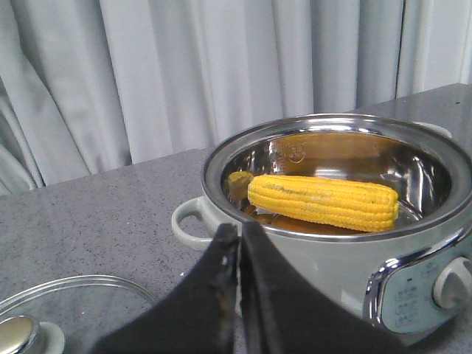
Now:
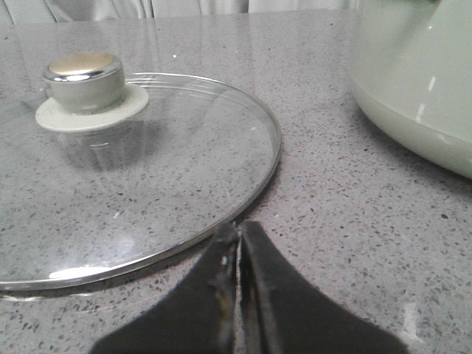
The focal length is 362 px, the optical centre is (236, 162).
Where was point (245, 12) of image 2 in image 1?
[130, 164]
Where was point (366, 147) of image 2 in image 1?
hidden
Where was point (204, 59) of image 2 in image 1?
[101, 239]
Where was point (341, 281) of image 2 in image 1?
out of view
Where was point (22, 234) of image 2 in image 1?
out of view
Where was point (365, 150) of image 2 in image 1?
hidden
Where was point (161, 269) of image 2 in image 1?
out of view
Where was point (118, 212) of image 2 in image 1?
out of view
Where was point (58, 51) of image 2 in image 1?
out of view
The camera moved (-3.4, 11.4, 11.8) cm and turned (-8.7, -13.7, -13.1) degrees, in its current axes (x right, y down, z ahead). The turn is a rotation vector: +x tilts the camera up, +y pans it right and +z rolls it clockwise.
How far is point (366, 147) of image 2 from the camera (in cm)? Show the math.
In image 1: hidden, so can't triangulate
Estimated depth: about 24.8 cm
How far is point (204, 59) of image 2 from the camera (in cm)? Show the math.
In image 1: (101, 239)
Lens distortion: small
With the camera's turn undone = (101, 239) rotated by (8.7, 13.7, 13.1) degrees = (187, 160)
Disparity in y = 160 - 59 = 101 px
Pixels from centre = 160 - 162 = -2 px
Depth = (focal length * move down - pixels from centre * move ahead) / disparity = (362 * 11.4 - (-2) * 11.8) / 101 = (4126.8 - (-23.6)) / 101 = 4150.4 / 101 = 41.1 cm
